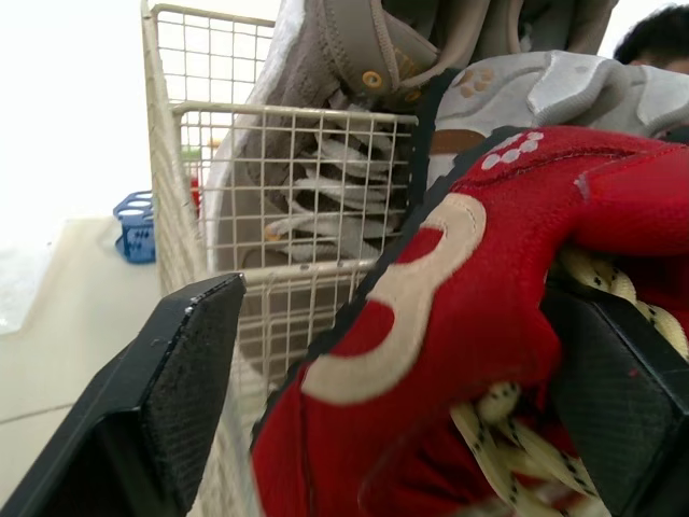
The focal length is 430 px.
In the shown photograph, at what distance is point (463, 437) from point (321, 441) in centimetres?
3.4

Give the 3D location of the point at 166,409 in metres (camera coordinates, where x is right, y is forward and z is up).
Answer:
(-0.027, 0.063, -0.023)

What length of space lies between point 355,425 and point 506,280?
0.047 metres

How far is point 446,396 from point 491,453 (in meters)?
0.017

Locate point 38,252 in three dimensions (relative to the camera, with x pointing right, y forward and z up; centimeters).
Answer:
(-30.8, 41.9, 0.4)

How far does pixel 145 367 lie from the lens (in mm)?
61

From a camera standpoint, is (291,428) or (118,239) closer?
(291,428)

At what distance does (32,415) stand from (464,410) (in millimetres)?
265

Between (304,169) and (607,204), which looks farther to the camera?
(304,169)

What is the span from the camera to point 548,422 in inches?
3.48

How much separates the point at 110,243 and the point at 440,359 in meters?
0.470

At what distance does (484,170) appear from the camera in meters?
0.108

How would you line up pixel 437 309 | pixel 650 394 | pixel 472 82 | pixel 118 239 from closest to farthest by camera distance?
pixel 650 394 < pixel 437 309 < pixel 472 82 < pixel 118 239

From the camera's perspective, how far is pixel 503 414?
0.086 meters

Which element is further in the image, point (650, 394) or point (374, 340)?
point (374, 340)

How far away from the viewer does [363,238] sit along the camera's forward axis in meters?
0.228

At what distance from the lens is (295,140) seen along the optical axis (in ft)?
0.635

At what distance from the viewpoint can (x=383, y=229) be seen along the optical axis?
22.9cm

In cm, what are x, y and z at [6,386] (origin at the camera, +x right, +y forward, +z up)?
(-21.0, 25.9, -8.0)

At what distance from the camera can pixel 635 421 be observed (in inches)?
2.53

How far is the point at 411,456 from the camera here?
92 mm

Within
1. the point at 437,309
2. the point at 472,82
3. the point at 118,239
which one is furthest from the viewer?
the point at 118,239

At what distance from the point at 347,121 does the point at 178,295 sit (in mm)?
136
